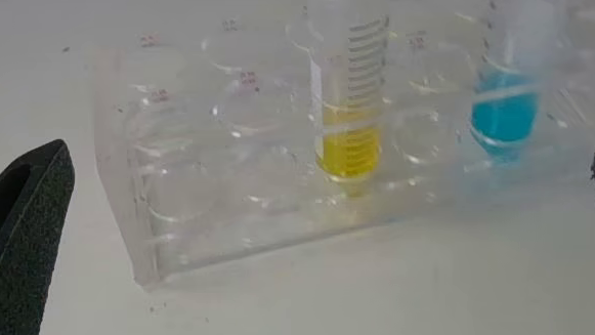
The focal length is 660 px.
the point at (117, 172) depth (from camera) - 336 mm
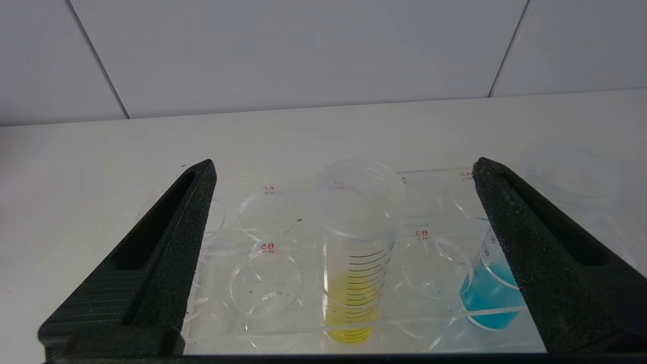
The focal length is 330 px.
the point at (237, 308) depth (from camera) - 203 mm
